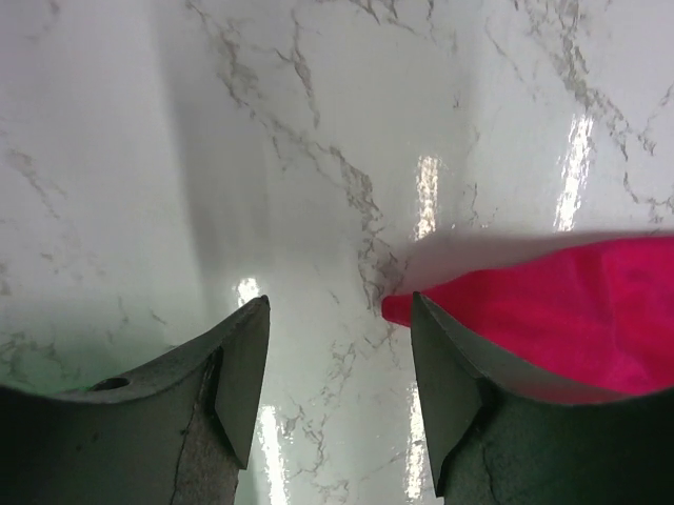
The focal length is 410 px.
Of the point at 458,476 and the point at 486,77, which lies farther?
the point at 486,77

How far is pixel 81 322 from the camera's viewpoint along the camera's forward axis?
164mm

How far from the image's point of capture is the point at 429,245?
0.576ft

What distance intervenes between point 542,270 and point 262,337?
0.12m

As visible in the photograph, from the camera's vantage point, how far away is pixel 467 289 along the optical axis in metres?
0.18

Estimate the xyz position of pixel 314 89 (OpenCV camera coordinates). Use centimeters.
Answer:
(-1.0, -5.8, 14.5)

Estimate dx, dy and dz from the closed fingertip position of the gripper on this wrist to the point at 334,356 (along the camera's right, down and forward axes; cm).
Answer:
(-0.2, 2.8, 4.0)

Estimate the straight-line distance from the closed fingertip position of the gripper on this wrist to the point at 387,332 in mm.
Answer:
49

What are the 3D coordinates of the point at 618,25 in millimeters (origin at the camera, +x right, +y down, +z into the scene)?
(103, -86, 153)

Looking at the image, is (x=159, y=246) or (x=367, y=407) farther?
(x=367, y=407)

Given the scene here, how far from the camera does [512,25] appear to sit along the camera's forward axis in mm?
147

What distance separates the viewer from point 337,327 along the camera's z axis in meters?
0.18

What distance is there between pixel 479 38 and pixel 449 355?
0.12m

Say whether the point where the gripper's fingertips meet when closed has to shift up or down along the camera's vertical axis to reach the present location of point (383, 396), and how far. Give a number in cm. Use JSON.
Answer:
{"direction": "down", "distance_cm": 5.1}

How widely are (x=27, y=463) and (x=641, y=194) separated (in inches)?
8.74

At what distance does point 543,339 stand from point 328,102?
0.458ft

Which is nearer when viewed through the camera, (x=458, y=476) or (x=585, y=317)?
(x=458, y=476)

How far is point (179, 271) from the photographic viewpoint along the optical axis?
0.16 m

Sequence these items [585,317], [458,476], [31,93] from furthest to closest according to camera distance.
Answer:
[585,317]
[31,93]
[458,476]

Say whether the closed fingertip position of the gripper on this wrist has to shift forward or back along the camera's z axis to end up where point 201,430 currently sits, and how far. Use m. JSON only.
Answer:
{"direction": "back", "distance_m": 0.071}

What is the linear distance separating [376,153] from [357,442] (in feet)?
0.48

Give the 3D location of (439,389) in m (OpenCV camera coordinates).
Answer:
(0.025, 0.035, 0.105)

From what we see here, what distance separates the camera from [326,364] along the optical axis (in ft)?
0.63

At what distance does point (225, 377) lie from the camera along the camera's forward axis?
9.3 cm

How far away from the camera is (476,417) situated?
76mm

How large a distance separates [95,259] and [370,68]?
0.408ft

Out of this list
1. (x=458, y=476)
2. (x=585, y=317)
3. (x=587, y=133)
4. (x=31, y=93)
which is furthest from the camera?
(x=585, y=317)
